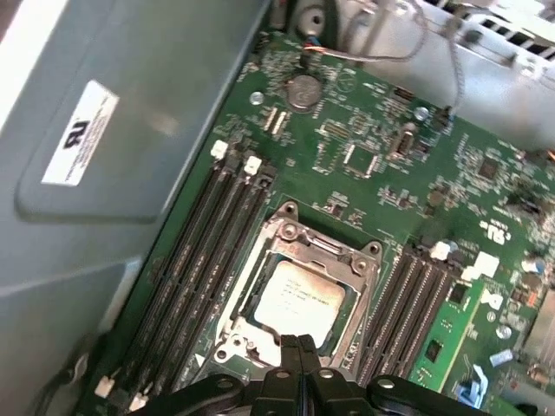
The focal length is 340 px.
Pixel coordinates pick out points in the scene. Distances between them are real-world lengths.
> Point (x=236, y=392) from point (x=152, y=157), distance?
~4.0 inches
> How far is the green memory stick seen at (x=442, y=333) from where the picture was taken?
~7.8 inches
> quick check: the cpu cover seen at (x=351, y=261) or point (x=152, y=157) closer to cam?
Point (x=152, y=157)
